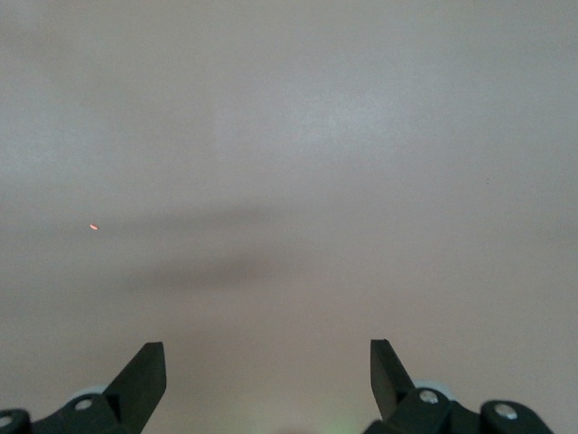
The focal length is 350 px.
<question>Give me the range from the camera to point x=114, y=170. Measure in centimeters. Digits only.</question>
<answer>60.3</answer>
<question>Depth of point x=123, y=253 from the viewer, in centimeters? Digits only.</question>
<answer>63.1</answer>
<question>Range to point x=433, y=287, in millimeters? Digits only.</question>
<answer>649</answer>
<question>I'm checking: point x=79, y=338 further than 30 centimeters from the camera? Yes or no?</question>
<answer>yes</answer>
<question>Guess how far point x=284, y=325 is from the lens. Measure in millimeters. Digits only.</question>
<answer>660</answer>
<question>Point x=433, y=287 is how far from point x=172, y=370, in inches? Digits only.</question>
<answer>20.6</answer>
